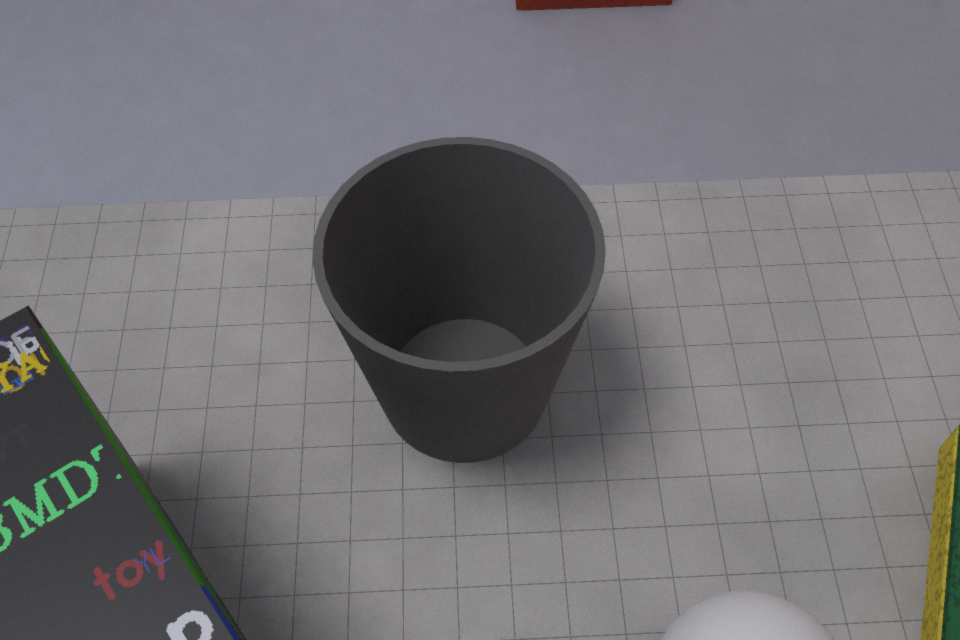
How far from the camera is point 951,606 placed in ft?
0.997

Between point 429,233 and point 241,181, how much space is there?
121.0 cm

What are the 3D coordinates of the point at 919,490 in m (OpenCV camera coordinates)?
(0.151, 0.059, 0.351)

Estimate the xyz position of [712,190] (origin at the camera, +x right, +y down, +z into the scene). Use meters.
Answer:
(0.097, -0.054, 0.425)

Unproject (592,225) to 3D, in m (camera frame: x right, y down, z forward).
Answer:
(0.034, -0.028, 0.306)

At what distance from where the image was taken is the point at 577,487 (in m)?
0.353

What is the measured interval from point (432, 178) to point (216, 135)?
1.299m

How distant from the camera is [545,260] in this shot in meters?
0.343

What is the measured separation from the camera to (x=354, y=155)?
60.15 inches

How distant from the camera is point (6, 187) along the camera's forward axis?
149.8cm

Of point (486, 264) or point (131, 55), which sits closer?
point (486, 264)

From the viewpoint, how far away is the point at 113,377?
1.240 ft

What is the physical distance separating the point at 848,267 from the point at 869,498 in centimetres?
9.8

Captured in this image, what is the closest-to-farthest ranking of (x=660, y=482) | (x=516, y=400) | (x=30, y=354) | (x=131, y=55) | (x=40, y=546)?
(x=40, y=546), (x=30, y=354), (x=516, y=400), (x=660, y=482), (x=131, y=55)

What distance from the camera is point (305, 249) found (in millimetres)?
410

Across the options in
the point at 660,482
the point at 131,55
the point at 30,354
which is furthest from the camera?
the point at 131,55

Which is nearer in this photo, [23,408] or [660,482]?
[23,408]

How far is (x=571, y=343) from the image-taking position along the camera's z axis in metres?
0.306

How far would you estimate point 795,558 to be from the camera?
33.8 centimetres

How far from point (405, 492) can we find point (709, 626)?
0.118 meters

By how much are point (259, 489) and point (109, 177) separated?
1.275 m

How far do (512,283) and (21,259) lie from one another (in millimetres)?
200

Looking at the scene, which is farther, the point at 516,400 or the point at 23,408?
the point at 516,400
